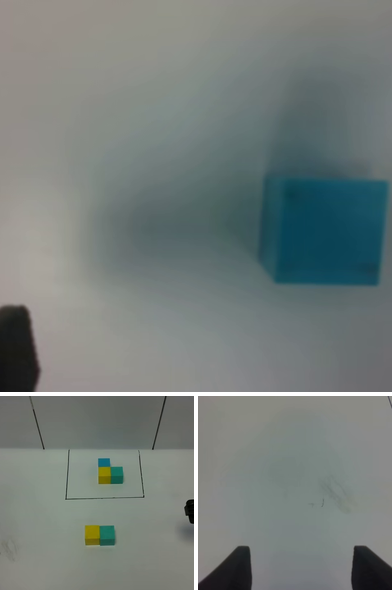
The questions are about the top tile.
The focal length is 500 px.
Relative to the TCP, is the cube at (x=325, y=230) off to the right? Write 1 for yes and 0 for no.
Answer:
1
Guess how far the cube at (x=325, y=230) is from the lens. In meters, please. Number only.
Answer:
0.184
